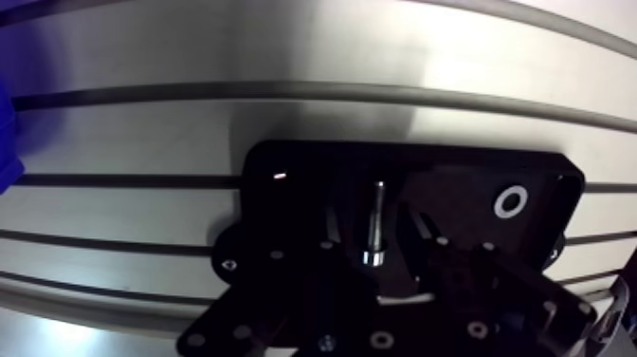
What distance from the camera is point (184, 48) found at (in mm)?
148

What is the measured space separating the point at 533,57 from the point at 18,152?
0.296 m

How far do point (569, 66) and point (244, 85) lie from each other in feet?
0.572

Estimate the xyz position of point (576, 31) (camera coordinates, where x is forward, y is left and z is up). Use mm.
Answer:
(146, -150, 83)

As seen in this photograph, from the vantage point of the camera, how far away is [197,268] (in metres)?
0.221

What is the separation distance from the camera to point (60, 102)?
16.1 centimetres

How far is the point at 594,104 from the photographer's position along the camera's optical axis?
0.164m

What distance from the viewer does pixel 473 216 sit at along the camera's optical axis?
0.197 m

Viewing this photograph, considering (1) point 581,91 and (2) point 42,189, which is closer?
(1) point 581,91

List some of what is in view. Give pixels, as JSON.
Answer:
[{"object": "pale ring", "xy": [512, 201]}]

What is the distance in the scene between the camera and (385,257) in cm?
21.0

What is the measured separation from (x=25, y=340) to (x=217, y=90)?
338mm

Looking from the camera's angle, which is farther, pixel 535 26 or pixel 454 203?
pixel 454 203

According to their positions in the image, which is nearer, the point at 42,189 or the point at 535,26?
the point at 535,26

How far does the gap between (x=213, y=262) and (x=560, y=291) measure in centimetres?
17.8

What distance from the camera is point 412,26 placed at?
0.478 feet

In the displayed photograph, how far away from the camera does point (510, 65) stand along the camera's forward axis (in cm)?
15.4

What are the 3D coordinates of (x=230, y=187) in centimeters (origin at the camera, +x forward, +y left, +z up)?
(19.1, 3.9, -0.3)
